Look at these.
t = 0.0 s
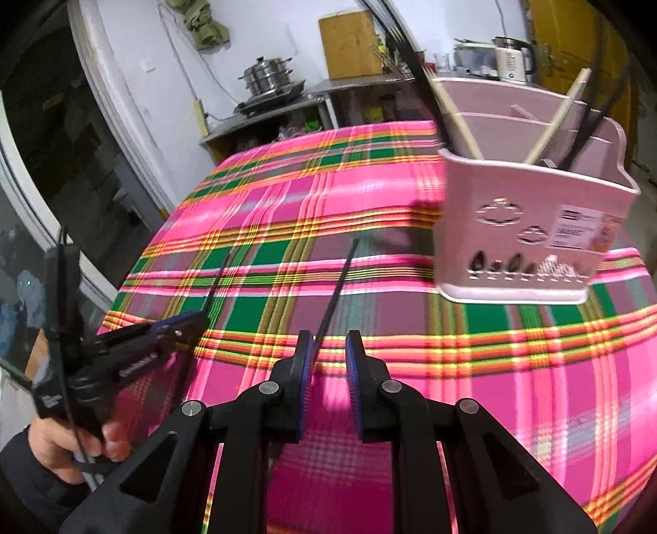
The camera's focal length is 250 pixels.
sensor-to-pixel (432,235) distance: 21.9 centimeters
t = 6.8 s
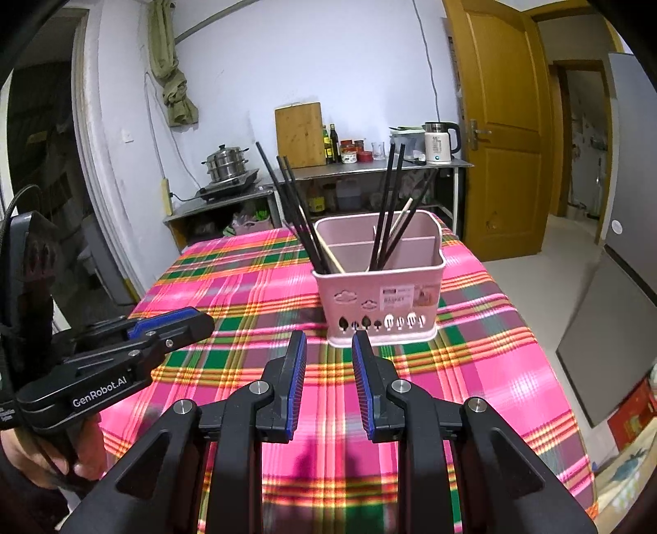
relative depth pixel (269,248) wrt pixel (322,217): -102.3 centimeters
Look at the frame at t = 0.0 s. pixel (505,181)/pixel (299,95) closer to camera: pixel (505,181)
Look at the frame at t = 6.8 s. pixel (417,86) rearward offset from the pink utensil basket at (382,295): 100.1 centimeters
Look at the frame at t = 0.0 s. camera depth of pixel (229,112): 132.7 centimeters
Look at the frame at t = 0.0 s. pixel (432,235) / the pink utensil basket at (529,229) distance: 11.2 centimeters
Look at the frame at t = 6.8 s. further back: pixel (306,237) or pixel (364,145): pixel (364,145)
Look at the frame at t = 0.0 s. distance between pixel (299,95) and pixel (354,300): 132.0 centimeters
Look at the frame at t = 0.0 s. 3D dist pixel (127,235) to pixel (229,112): 221.8 centimeters
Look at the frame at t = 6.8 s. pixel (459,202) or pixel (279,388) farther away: pixel (459,202)
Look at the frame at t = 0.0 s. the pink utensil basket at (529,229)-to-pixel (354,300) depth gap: 8.8 centimeters
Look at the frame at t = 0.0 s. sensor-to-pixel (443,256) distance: 18.9 centimeters
